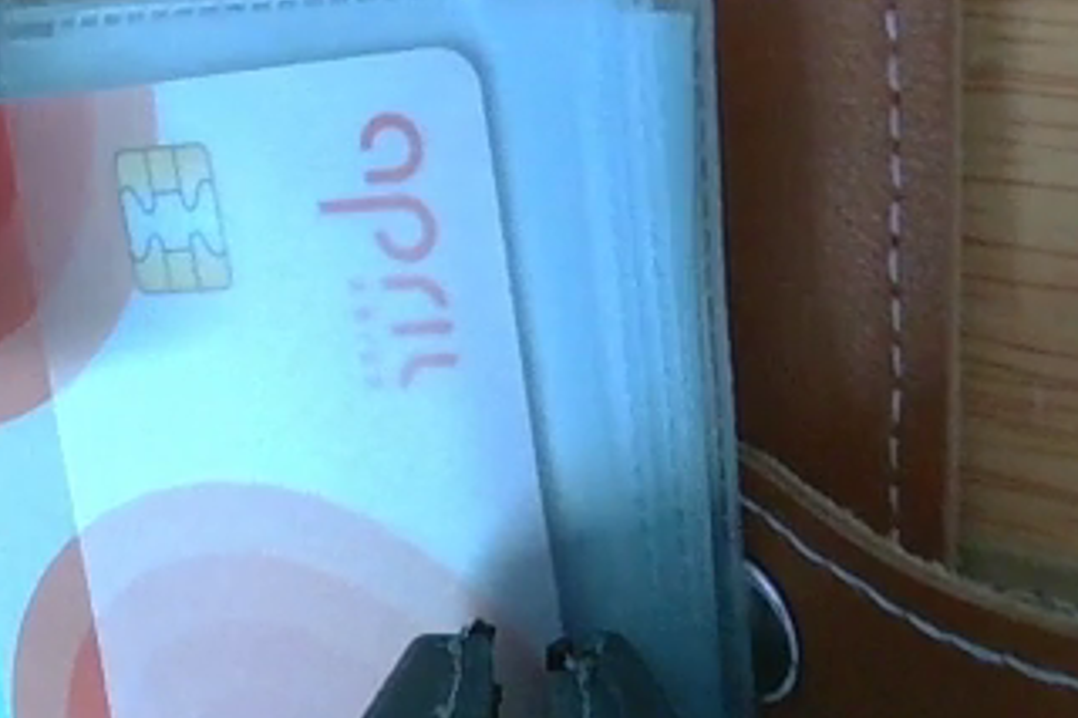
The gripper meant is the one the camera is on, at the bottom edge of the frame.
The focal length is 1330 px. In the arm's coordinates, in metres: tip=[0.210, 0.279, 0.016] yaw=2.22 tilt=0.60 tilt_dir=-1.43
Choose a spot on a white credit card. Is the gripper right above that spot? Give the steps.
White credit card: at (220, 298)
Going straight down, the gripper lands at: (521, 706)
Error right in the image ≈ -0.022 m
Error up in the image ≈ 0.028 m
Image right, in the arm's axes = (cos(yaw), sin(yaw)) = (cos(2.22), sin(2.22)) = (-0.605, 0.797)
Image up, in the arm's axes = (-sin(yaw), cos(yaw)) = (-0.797, -0.605)
Move = error right × image right + error up × image up = -0.022 × (-0.605, 0.797) + 0.028 × (-0.797, -0.605) = (-0.009, -0.034) m
New position = tip + move = (0.210, 0.279) + (-0.009, -0.034) = (0.201, 0.245) m
Distance to move = √((-0.009)² + (-0.034)²) = 0.035 m
Lined up (within 0.02 m)? 0.035 ≥ 0.02, so no
